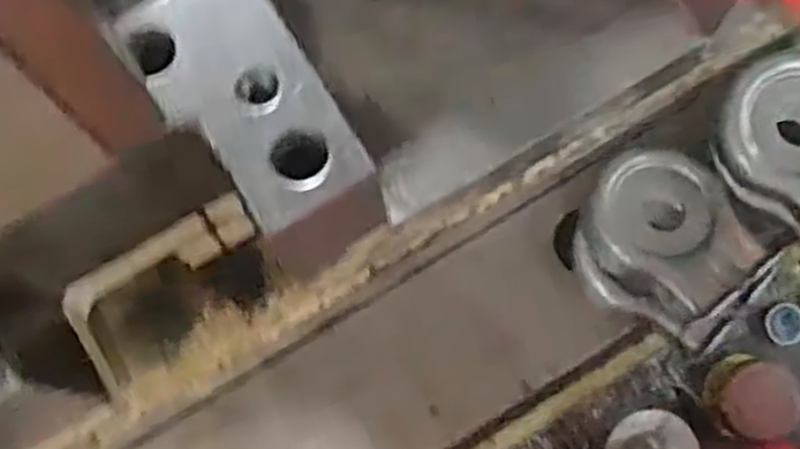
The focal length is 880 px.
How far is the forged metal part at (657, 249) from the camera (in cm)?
61.1
